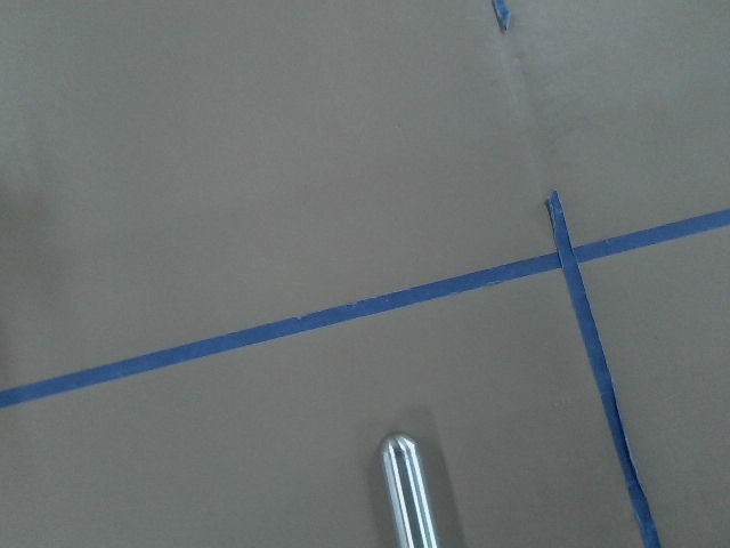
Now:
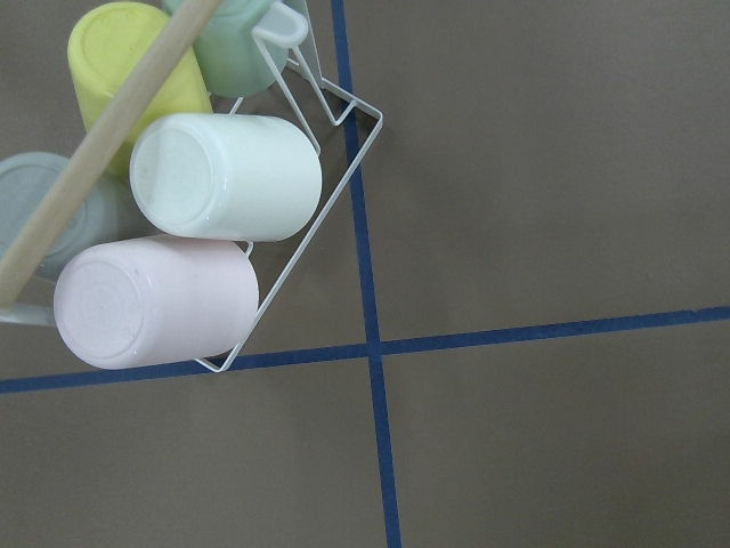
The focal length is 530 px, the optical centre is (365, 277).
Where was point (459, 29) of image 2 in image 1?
out of view
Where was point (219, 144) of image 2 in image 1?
out of view
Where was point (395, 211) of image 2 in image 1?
out of view
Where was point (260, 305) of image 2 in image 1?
out of view
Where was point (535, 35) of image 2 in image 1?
out of view
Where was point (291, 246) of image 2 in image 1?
out of view
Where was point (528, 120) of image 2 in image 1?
[62, 86]
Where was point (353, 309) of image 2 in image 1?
out of view
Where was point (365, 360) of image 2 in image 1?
out of view
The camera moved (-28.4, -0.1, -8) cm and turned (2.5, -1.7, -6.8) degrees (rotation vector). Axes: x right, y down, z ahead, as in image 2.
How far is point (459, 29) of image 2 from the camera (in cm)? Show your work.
Same point in image 1: out of view, so can't triangulate
Depth ≈ 41.8 cm
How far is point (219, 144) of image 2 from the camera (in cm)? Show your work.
Same point in image 1: out of view, so can't triangulate
Depth ≈ 24.5 cm
